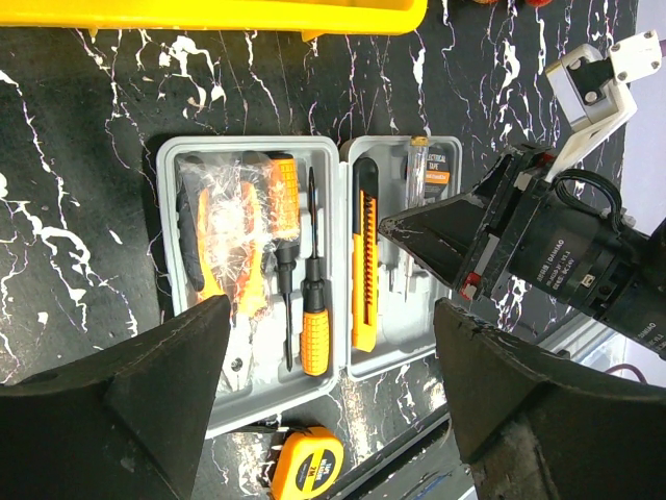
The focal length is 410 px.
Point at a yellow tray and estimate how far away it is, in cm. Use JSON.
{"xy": [315, 18], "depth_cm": 21.4}
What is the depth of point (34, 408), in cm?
5.3
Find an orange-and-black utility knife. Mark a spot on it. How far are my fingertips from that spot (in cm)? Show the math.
Where the fingertips would meet: pixel (329, 306), depth ≈ 14.9 cm
Orange-and-black utility knife: pixel (366, 172), depth ≈ 30.3 cm
Forward = object depth - fingertip depth = 30.3 - 14.9 = 15.4 cm
Right of the fingertips ≈ 2.6 cm
Down from the fingertips ≈ -8.0 cm
Total distance = √(forward² + right² + down²) = √(15.4² + 2.6² + (-8.0)²) = 17.5 cm
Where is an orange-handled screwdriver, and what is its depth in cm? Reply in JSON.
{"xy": [315, 339], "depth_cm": 30.9}
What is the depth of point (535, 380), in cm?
7.5
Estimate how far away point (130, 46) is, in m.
0.22
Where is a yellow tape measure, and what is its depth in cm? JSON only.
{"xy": [310, 457], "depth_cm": 34.0}
